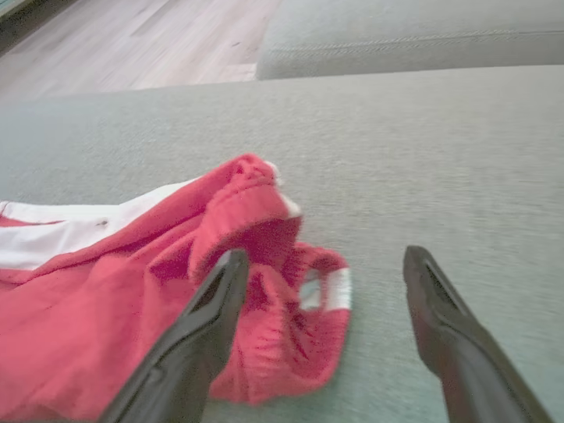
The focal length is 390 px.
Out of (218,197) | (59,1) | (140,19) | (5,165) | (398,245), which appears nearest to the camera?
(218,197)

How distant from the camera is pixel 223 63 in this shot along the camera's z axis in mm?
1315

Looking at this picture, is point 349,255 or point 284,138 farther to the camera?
point 284,138

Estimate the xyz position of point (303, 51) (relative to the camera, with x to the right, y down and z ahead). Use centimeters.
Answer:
(2.8, -20.7, 51.0)

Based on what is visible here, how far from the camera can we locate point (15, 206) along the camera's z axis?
31.7cm

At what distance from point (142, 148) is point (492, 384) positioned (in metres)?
0.330

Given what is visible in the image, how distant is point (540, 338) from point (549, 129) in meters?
0.148

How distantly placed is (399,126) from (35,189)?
304 mm

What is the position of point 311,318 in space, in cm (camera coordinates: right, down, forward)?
(1.4, 5.0, 17.5)

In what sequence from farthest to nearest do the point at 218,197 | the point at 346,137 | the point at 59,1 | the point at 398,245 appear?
the point at 59,1 > the point at 346,137 > the point at 398,245 > the point at 218,197

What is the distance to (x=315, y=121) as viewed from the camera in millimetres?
307

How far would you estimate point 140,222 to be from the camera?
19.2 centimetres

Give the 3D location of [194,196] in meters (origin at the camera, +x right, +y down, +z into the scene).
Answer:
(-0.038, -0.007, 0.176)

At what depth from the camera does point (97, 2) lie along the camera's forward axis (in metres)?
2.222

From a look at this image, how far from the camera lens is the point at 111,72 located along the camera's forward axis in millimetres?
1496

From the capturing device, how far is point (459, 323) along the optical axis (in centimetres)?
7.5

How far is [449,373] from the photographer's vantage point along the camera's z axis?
0.070 metres

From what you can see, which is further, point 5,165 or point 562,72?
point 5,165

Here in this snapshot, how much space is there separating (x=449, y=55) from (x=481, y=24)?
45 millimetres

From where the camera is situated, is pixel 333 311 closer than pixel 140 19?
Yes

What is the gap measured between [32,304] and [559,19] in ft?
1.755

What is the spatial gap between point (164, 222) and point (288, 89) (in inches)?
8.76

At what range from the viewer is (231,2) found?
5.537 feet
